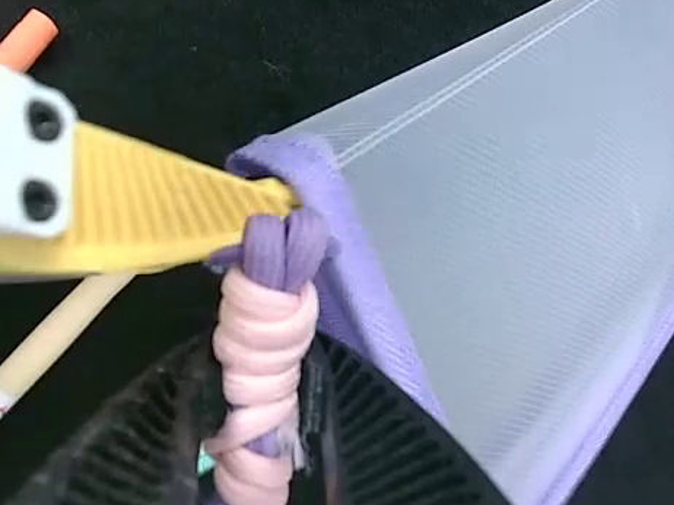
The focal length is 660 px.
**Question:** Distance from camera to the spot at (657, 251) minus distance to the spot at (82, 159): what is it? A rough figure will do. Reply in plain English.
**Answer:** Compared with the spot at (82, 159), the spot at (657, 251) is farther from the lens by 19 centimeters.

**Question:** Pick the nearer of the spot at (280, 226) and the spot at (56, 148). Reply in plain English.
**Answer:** Between the spot at (280, 226) and the spot at (56, 148), the lens is nearest to the spot at (56, 148).

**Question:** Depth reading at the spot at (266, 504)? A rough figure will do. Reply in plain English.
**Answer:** Judging by eye, the spot at (266, 504) is 12 centimeters from the camera.

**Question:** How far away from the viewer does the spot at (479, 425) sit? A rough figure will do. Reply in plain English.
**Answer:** Seen from the camera, the spot at (479, 425) lies at a depth of 25 centimeters.

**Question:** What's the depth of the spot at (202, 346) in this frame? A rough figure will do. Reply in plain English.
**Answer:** The distance from the camera to the spot at (202, 346) comes out to 12 centimeters.

